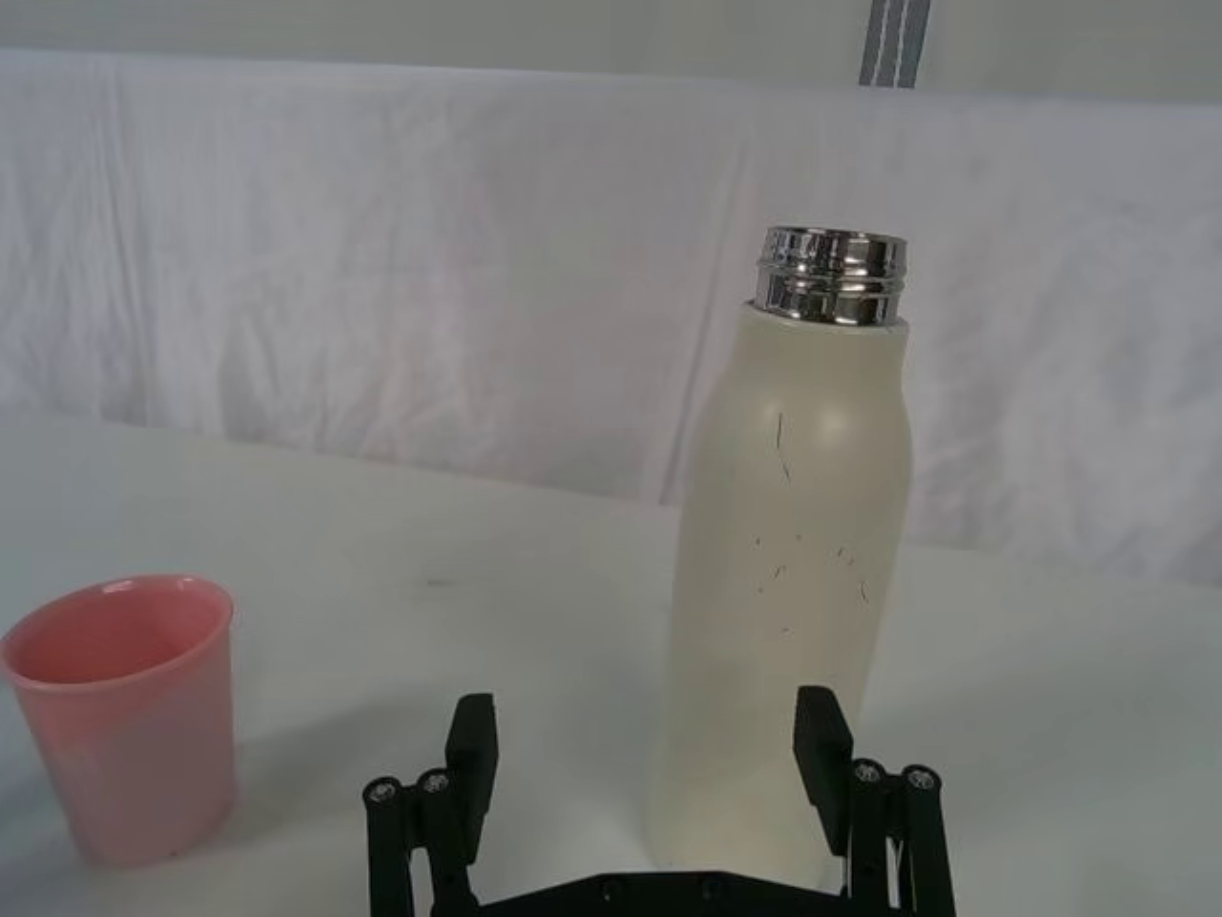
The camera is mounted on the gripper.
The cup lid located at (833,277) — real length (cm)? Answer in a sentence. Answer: The real-world length of the cup lid located at (833,277) comes to approximately 3.7 centimeters.
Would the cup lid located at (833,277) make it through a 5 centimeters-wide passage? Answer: Yes.
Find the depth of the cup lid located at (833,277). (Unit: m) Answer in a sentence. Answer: The cup lid located at (833,277) lies at roughly 0.195 meters from the camera.
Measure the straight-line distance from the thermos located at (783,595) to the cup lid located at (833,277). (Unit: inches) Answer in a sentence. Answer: The direct distance between the thermos located at (783,595) and the cup lid located at (833,277) works out to 3.4 inches.
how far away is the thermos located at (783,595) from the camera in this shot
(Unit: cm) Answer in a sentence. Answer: The thermos located at (783,595) appears at a camera distance of 20.8 centimeters.
